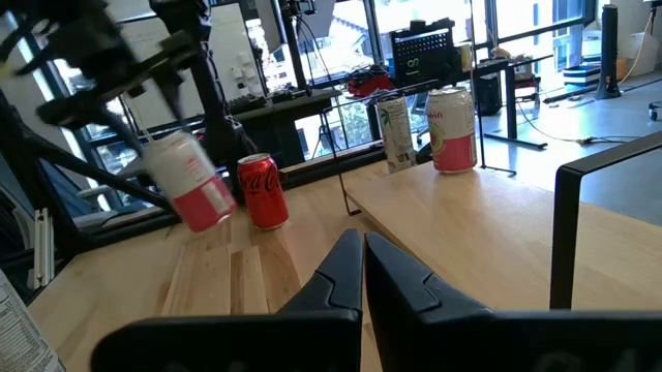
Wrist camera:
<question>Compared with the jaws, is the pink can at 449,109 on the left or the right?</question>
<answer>right</answer>
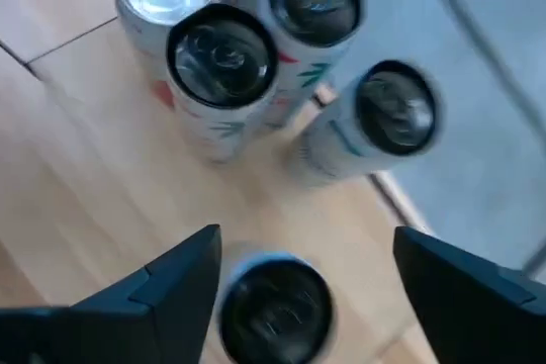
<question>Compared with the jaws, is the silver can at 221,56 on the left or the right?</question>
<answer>left</answer>
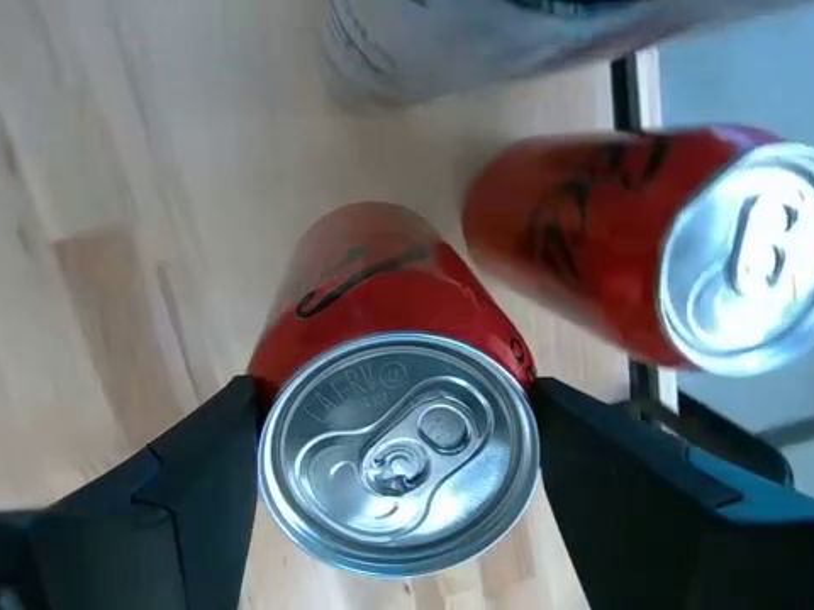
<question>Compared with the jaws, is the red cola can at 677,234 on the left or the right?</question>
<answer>right</answer>
